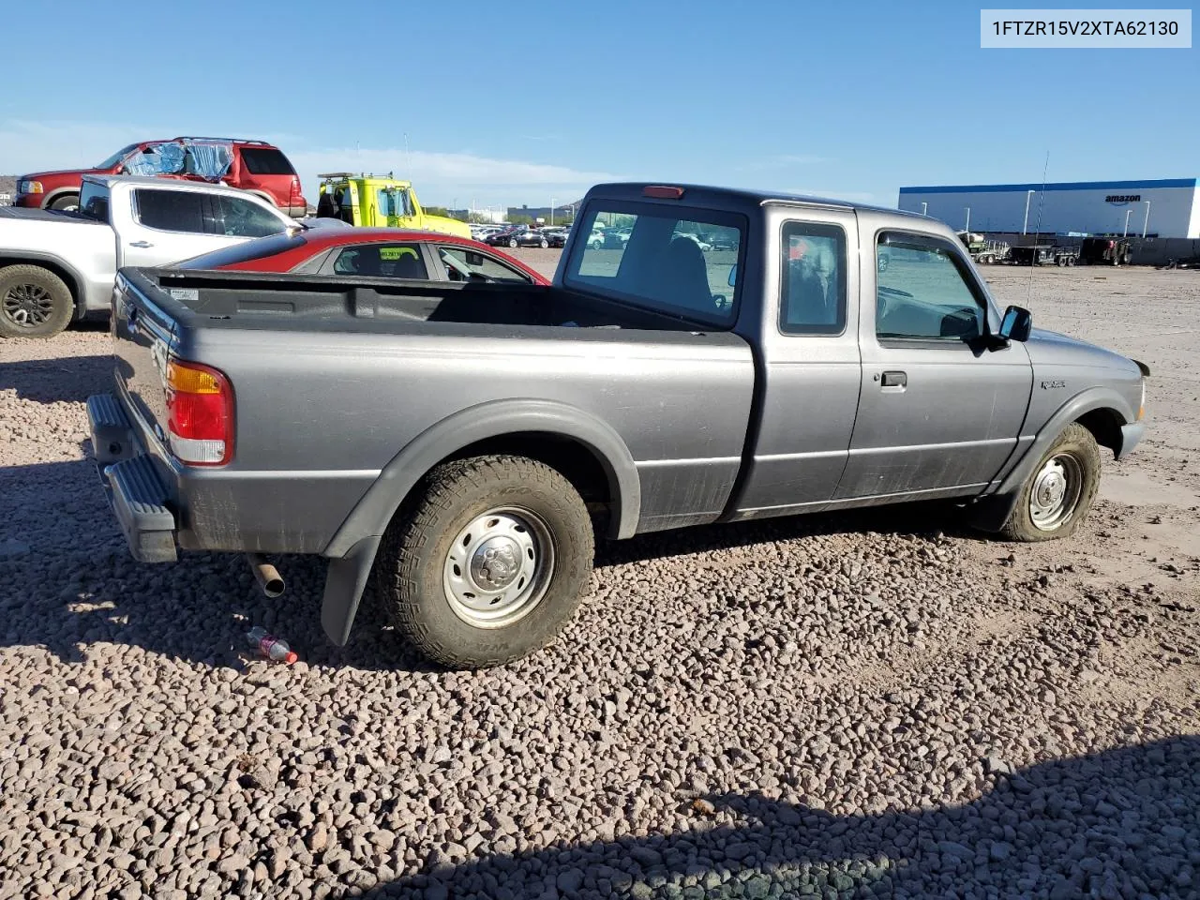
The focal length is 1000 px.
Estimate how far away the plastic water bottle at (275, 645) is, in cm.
381.8
